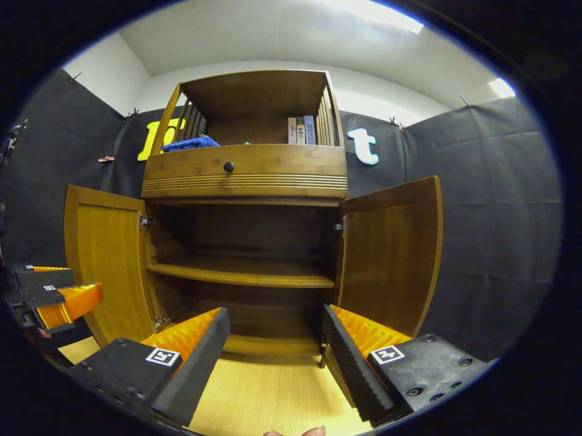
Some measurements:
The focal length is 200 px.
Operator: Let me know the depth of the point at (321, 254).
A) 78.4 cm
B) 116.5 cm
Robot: A
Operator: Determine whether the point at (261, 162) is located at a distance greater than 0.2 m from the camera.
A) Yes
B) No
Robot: A
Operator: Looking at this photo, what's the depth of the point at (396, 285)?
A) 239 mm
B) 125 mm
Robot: A
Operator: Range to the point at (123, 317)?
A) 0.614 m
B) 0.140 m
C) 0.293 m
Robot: C
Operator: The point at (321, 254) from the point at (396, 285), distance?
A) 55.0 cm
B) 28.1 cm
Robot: A
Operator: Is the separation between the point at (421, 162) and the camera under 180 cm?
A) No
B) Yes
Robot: B
